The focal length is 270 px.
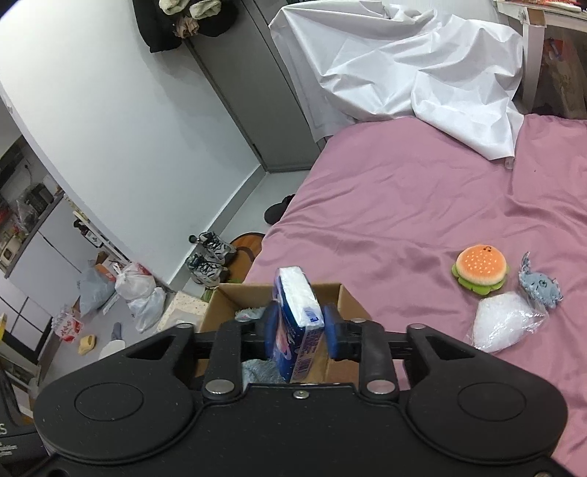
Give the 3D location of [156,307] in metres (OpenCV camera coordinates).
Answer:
(-0.683, 0.312, 1.142)

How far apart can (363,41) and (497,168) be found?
0.511m

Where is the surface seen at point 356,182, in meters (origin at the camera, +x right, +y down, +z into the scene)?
(0.092, -0.097, 0.442)

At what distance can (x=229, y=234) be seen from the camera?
1.386 m

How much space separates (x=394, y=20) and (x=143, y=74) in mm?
1085

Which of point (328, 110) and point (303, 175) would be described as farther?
point (303, 175)

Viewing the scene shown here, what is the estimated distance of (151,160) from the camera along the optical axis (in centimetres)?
108.1

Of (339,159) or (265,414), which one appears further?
(339,159)

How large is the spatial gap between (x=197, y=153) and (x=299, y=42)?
0.909 metres

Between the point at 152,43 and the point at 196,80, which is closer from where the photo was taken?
the point at 152,43

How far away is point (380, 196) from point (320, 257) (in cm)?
13.2

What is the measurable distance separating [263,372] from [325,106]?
0.694 m

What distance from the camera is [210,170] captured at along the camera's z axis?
1352 mm

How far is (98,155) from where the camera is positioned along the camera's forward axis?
87.5 centimetres

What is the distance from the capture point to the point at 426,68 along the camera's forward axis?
0.489 m

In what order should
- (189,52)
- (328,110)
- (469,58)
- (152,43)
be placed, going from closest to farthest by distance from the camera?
(469,58)
(328,110)
(152,43)
(189,52)

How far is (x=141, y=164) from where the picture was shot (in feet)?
3.431

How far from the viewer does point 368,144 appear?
504 mm

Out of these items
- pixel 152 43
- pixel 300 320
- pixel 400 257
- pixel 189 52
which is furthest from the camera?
pixel 189 52

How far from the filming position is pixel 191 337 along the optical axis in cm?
8.3

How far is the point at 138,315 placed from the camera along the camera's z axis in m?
1.113

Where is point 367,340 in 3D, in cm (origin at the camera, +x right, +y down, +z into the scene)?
(2.2, 3.2, 8.2)

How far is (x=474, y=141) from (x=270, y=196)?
118.3 cm
